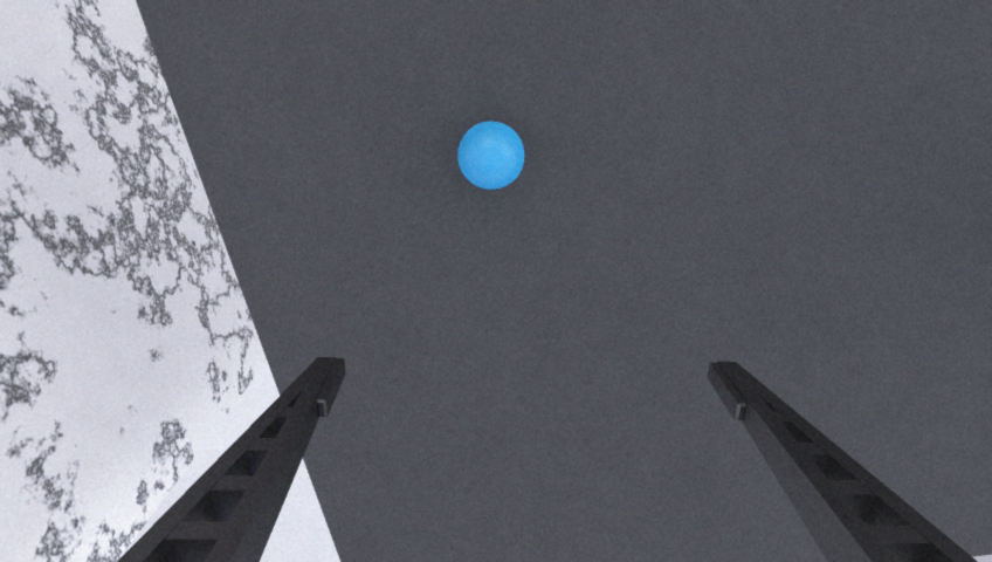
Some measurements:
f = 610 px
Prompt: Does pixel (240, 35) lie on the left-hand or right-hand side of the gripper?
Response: It's left for pixel (240, 35).

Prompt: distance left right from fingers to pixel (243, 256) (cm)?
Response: 17.2 cm to the left, roughly.

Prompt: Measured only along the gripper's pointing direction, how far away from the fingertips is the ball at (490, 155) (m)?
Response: Something like 0.216 m.

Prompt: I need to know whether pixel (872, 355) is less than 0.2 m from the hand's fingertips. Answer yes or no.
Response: No.

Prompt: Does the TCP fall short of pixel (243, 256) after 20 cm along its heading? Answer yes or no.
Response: Yes.

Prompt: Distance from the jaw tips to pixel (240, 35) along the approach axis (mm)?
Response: 259 mm forward.

